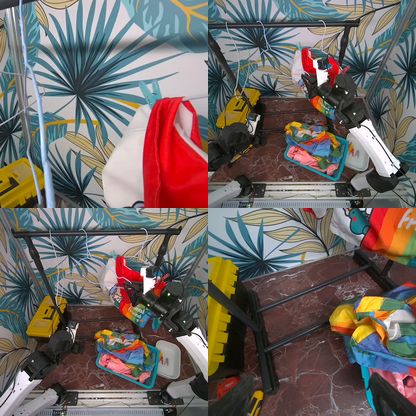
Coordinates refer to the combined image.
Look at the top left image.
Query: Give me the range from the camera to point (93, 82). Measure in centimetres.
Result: 61 centimetres
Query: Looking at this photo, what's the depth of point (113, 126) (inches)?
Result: 24 inches
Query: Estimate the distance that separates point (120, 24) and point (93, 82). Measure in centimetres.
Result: 17 centimetres
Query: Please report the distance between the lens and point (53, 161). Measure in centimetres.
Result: 81 centimetres
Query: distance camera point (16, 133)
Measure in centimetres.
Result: 80 centimetres
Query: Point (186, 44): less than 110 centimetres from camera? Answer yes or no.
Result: yes
